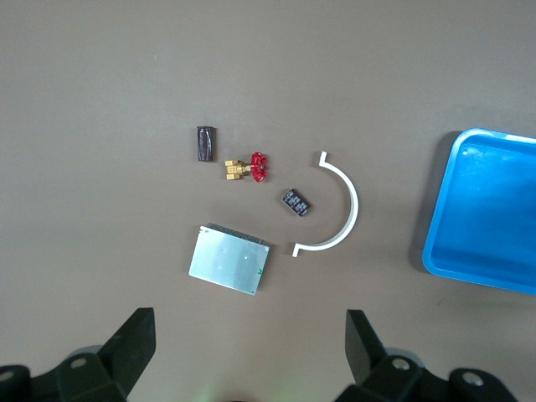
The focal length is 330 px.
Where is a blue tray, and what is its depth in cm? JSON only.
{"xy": [481, 242], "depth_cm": 59.5}
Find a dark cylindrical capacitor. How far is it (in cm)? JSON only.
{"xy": [205, 131], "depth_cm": 57.3}
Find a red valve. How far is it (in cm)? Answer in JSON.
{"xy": [260, 167], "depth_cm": 56.2}
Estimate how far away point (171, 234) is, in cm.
63.0
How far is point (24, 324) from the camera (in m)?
0.68
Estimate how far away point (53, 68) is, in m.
0.59
